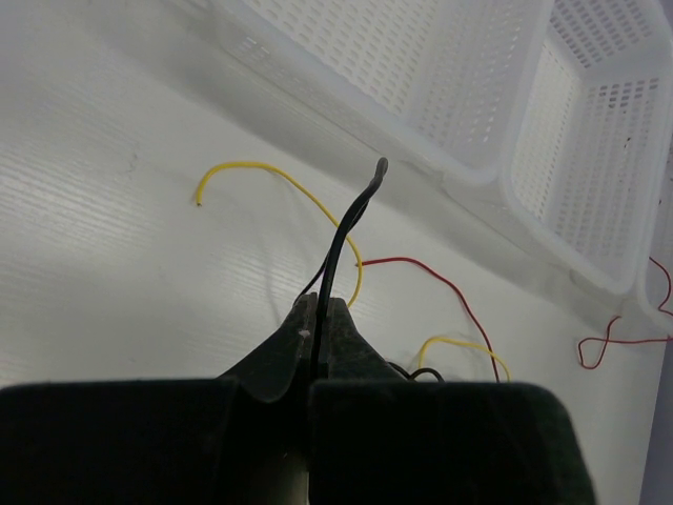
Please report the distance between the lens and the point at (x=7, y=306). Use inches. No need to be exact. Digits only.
10
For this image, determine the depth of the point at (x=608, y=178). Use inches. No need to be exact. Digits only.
20
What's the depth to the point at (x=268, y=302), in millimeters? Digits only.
337
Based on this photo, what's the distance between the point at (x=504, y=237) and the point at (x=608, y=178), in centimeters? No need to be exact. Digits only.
16
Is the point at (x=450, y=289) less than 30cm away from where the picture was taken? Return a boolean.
False
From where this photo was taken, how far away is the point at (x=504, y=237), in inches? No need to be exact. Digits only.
19
